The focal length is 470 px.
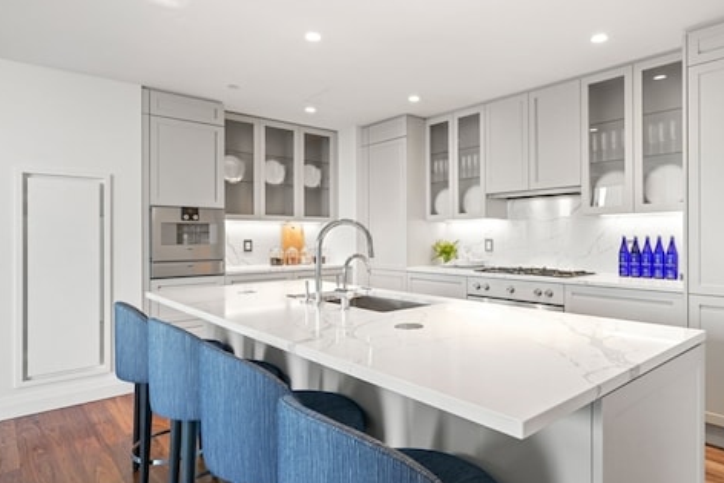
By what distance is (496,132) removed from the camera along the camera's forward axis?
13.0 feet

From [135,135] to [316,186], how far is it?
1934mm

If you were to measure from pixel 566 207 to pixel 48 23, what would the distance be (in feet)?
12.2

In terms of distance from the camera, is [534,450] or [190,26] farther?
[190,26]

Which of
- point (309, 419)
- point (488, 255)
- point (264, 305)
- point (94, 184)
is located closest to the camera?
point (309, 419)

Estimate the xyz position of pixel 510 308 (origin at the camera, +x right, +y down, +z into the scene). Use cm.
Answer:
(65, 29, 201)

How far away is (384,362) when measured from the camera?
4.01 feet

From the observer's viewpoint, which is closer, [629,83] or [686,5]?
[686,5]

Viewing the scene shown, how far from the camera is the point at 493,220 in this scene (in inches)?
173

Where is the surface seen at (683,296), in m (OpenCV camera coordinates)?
(1.88, 0.32, 2.59)

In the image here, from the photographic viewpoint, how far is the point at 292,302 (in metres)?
2.30

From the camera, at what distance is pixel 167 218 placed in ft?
13.1

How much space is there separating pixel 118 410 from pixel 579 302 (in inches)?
129

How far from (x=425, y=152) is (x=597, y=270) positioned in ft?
6.64

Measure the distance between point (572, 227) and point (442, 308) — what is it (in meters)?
2.23

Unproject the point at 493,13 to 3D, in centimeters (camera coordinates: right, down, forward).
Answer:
(70, -122, 244)

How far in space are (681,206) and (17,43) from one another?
13.8 ft

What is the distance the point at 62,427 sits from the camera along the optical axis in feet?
10.5

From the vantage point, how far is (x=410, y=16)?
2.51 m

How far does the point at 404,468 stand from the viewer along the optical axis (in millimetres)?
768

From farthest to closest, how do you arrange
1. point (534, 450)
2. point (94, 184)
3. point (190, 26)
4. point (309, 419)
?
point (94, 184), point (190, 26), point (534, 450), point (309, 419)

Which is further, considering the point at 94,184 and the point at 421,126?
the point at 421,126

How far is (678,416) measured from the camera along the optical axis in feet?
4.39
